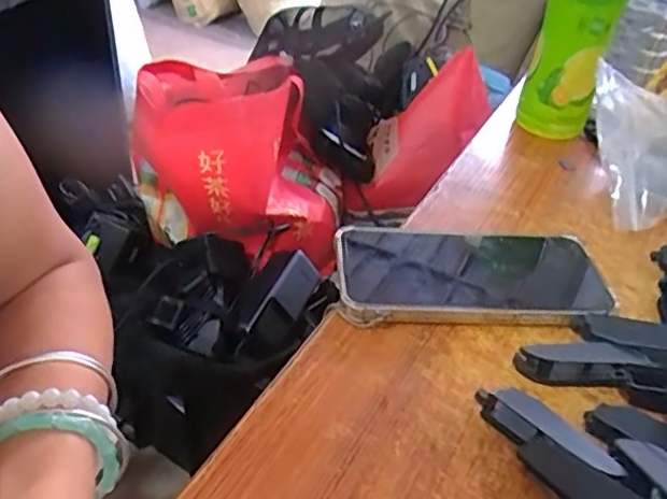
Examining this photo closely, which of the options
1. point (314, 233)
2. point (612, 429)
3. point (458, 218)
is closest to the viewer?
point (612, 429)

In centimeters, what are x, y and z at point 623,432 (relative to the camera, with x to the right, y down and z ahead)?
(14.0, 8.9, 31.5)

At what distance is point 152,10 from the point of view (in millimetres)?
2520

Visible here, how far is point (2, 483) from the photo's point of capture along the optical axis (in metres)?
0.23

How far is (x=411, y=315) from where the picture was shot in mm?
377

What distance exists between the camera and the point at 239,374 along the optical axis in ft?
2.23

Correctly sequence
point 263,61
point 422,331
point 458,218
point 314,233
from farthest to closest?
point 263,61 > point 314,233 > point 458,218 > point 422,331

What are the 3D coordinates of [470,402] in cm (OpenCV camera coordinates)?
(7.1, 7.9, 33.5)

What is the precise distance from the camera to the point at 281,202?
2.527 ft

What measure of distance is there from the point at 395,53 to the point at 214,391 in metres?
0.63

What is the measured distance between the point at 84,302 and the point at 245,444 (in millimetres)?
110

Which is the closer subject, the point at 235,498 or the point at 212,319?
the point at 235,498

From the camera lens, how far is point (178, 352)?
0.68 meters

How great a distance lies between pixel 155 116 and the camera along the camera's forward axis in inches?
26.97

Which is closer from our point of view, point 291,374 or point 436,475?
point 436,475

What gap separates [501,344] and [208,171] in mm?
426

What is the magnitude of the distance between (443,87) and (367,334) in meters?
0.62

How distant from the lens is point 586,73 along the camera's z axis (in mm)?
523

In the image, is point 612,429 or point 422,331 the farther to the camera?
point 422,331

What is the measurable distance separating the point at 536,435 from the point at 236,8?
2.31 m

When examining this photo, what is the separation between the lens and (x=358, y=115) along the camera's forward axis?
92.6cm

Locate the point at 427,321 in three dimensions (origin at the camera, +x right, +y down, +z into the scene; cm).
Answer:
(5.5, 4.2, 37.9)

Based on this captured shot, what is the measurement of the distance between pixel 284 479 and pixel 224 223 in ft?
1.68
